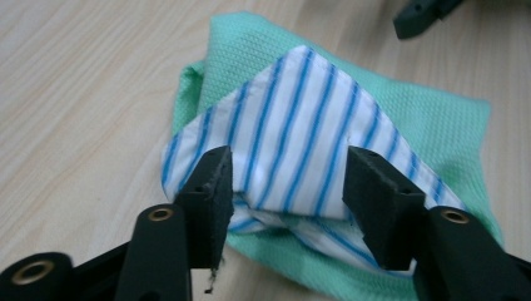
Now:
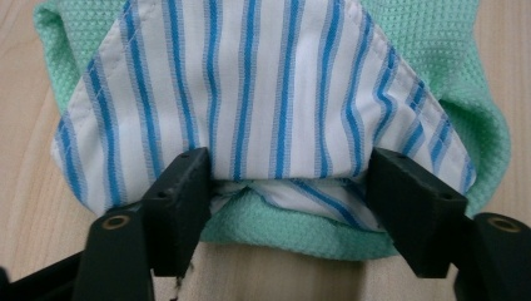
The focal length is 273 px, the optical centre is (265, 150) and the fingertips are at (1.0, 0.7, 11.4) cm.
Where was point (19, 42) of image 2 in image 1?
[156, 90]
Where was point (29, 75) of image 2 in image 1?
[158, 113]
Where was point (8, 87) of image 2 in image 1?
[141, 117]
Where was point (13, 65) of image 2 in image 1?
[148, 104]
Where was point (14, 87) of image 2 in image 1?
[145, 118]
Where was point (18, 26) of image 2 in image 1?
[158, 80]
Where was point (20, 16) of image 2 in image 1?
[162, 73]
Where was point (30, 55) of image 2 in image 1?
[161, 100]
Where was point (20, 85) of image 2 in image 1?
[149, 118]
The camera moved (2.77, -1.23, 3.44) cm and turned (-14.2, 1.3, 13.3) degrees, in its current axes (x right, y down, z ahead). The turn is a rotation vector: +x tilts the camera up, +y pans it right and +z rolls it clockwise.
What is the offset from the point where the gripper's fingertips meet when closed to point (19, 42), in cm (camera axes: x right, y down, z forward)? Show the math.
Same point in image 1: (156, 90)
Lens distortion: small
Corrected for the turn = (156, 90) rotated by (14.2, -1.3, -13.3) degrees = (120, 44)
Disparity in x = 120 - 19 = 101 px
Pixels from centre = 120 - 265 = -145 px
Depth = (focal length * move right - pixels from centre * move ahead) / disparity = (273 * 2.77 - (-145) * 3.44) / 101 = (756.21 - (-498.8)) / 101 = 1255.01 / 101 = 12.4 cm
Right of the camera = (x - centre x) * depth / focal length = (19 - 265) * 12.4 / 273 = -11.2 cm
Down from the camera = (y - centre y) * depth / focal length = (42 - 150) * 12.4 / 273 = -4.9 cm
Offset = (right, down, depth) - fingertips = (-11.2, -4.9, 12.4) - (1.0, 0.7, 11.4) = (-12.2, -5.6, 1.0) cm
Is that point where the fingertips would close? no
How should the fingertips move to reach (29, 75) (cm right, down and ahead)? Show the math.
Same point in image 1: (158, 113)
Lens distortion: small
Corrected for the turn = (158, 113) rotated by (14.2, -1.3, -13.3) degrees = (130, 69)
Disparity in x = 130 - 29 = 101 px
Pixels from centre = 130 - 265 = -135 px
Depth = (focal length * move right - pixels from centre * move ahead) / disparity = (273 * 2.77 - (-135) * 3.44) / 101 = (756.21 - (-464.4)) / 101 = 1220.61 / 101 = 12.1 cm
Right of the camera ≈ -10.6 cm
Down from the camera ≈ -3.4 cm
Offset = (right, down, depth) - fingertips = (-10.6, -3.4, 12.1) - (1.0, 0.7, 11.4) = (-11.6, -4.1, 0.7) cm
Is that point where the fingertips would close? no
